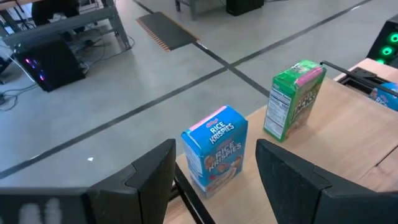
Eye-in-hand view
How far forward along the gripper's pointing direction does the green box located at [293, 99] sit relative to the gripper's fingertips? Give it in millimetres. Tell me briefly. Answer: Approx. 173 mm.
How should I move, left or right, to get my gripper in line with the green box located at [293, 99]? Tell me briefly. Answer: Looks like right.
